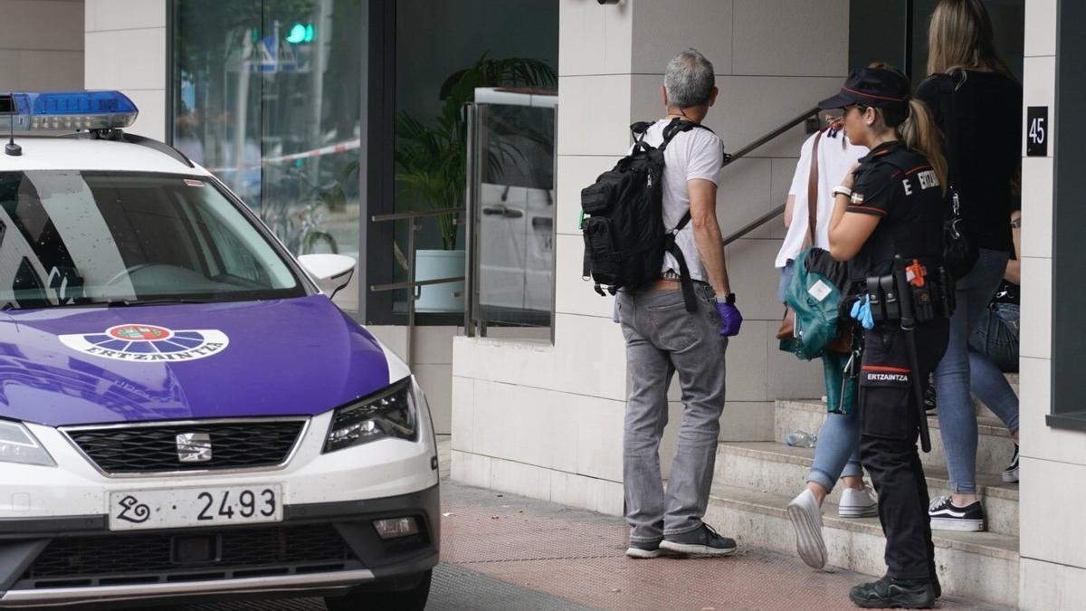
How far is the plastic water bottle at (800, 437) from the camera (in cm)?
1466.9
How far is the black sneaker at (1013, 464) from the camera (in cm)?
1257.5
